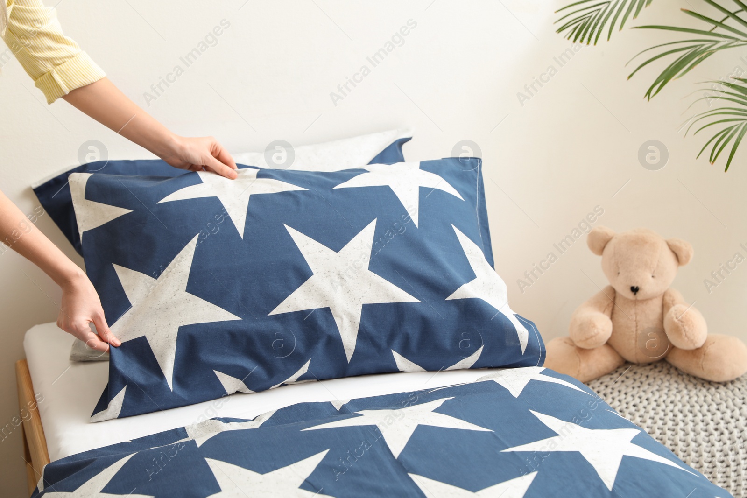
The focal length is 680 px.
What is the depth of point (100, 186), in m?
1.10
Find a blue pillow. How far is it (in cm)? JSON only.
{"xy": [293, 277], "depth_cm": 106.5}
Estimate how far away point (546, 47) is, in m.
1.59
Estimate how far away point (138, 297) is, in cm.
104.1
